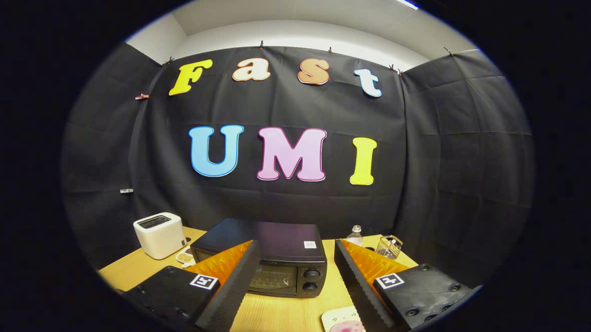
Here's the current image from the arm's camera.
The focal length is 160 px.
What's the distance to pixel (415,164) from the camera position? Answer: Around 35.1 inches
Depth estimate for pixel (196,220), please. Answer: Around 31.2 inches
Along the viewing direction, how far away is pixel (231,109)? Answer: Around 32.9 inches
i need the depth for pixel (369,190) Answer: Around 35.6 inches
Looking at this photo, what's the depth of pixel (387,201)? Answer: Around 36.3 inches
